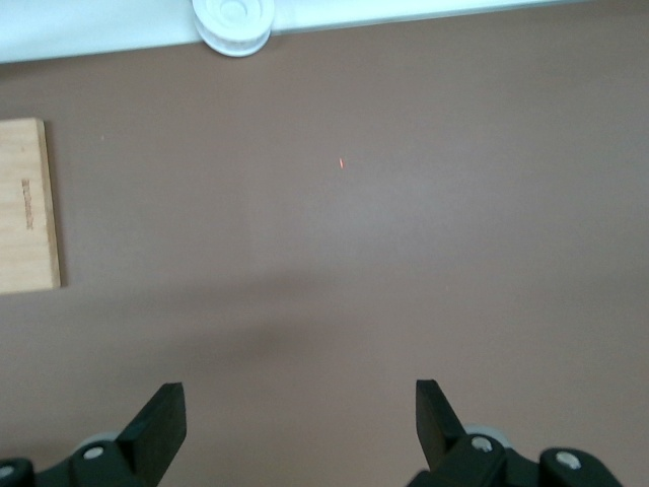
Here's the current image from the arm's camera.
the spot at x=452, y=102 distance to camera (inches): 21.9
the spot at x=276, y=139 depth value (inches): 22.0
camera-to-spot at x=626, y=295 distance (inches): 21.8
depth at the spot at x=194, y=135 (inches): 22.0
